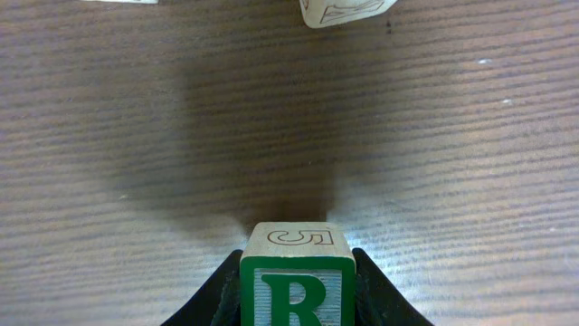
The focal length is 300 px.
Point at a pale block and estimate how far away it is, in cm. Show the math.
Pixel: (298, 263)
Edges: (241, 274), (355, 274)
Apparent size = 355 - 241 = 114 px
Physical size ≈ 3.0 cm
Depth = focal length · physical size / apparent size = 300 · 3.0 / 114 = 7.9 cm
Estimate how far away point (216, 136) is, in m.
0.110
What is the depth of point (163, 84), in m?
0.106
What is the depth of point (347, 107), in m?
0.110
